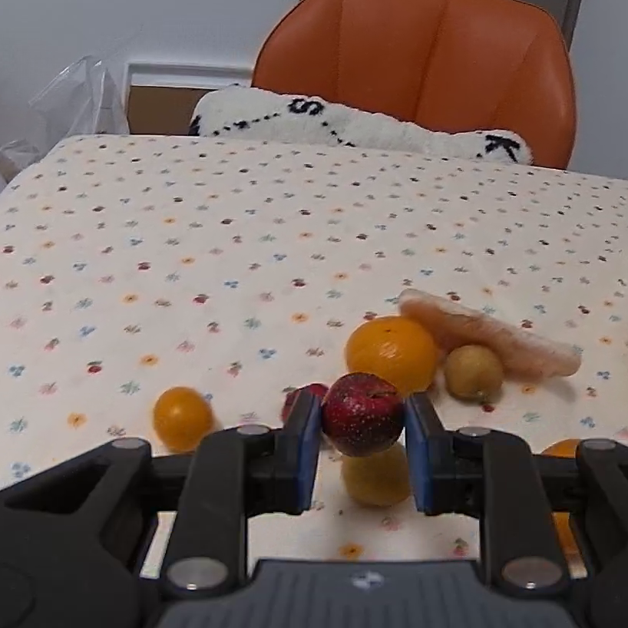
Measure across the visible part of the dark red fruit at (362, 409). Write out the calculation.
True span ≈ 2.3 cm
Edge pixels: (362, 372), (362, 455)
Span in pixels = 455 - 372 = 83 px
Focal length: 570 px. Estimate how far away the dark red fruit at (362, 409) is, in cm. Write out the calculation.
Distance = focal length · true span / span in pixels = 570 · 2.3 / 83 = 15.8 cm
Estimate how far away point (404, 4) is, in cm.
81.9
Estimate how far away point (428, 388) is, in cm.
26.0
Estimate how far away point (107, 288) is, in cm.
28.3
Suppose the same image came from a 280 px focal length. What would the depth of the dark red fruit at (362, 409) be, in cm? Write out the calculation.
Distance = focal length · true span / span in pixels = 280 · 2.3 / 83 = 7.8 cm
